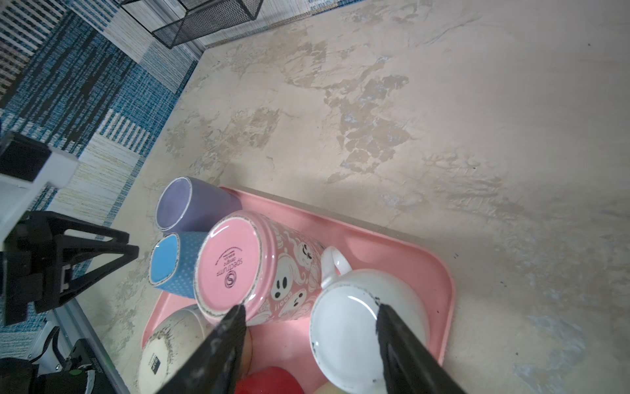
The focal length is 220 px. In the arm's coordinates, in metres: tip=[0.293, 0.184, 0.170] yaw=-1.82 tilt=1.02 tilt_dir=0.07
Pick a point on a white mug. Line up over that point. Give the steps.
White mug: at (344, 334)
Going straight down, the gripper lands at: (346, 319)
Error right in the image ≈ -0.002 m
Error up in the image ≈ -0.008 m
Image right, in the arm's axes = (cos(yaw), sin(yaw)) = (cos(-1.82), sin(-1.82)) = (-0.247, -0.969)
Image up, in the arm's axes = (-sin(yaw), cos(yaw)) = (0.969, -0.247)
Move = error right × image right + error up × image up = -0.002 × (-0.247, -0.969) + (-0.008) × (0.969, -0.247) = (-0.007, 0.004) m
New position = tip + move = (0.293, 0.184) + (-0.007, 0.004) = (0.286, 0.188) m
Distance to move = √((-0.007)² + 0.004²) = 0.008 m
Lined up before moving (within 0.02 m)? 0.008 < 0.02, so yes
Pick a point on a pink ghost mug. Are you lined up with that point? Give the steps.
Pink ghost mug: at (235, 263)
Going straight down, the gripper lands at: (346, 319)
Error right in the image ≈ -0.086 m
Error up in the image ≈ 0.037 m
Image right, in the arm's axes = (cos(yaw), sin(yaw)) = (cos(-1.82), sin(-1.82)) = (-0.247, -0.969)
Image up, in the arm's axes = (-sin(yaw), cos(yaw)) = (0.969, -0.247)
Move = error right × image right + error up × image up = -0.086 × (-0.247, -0.969) + 0.037 × (0.969, -0.247) = (0.057, 0.074) m
New position = tip + move = (0.293, 0.184) + (0.057, 0.074) = (0.350, 0.258) m
Distance to move = √(0.057² + 0.074²) = 0.093 m
Lined up (within 0.02 m)? 0.093 ≥ 0.02, so no
